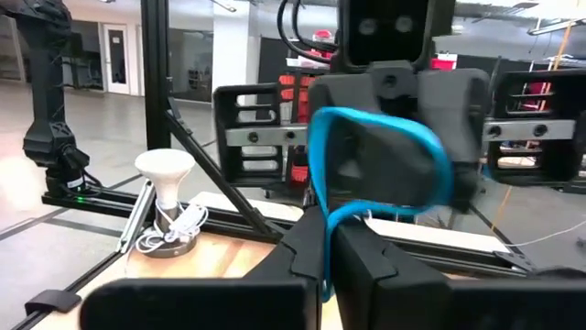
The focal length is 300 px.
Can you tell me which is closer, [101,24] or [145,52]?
[145,52]

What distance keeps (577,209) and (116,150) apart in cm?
537.8

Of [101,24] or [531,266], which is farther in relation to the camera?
[101,24]

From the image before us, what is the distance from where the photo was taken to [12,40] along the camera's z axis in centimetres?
444.8

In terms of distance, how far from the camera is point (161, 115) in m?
0.535

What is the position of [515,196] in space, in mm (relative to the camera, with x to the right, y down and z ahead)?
(2703, 367, 3573)

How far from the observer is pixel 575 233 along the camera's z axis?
2754mm

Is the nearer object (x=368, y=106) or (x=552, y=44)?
(x=368, y=106)

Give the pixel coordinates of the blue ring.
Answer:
(375, 165)

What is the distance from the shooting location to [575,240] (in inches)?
102.99

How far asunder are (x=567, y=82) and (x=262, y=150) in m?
0.159

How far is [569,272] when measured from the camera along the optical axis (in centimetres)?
50.5

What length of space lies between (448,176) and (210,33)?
552.7 centimetres

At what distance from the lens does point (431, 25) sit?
0.507ft

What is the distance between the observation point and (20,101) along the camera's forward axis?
460.1 cm

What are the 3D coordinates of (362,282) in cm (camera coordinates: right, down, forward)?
(1.5, 2.6, 6.5)

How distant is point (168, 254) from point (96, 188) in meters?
0.322

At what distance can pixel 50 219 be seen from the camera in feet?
6.834
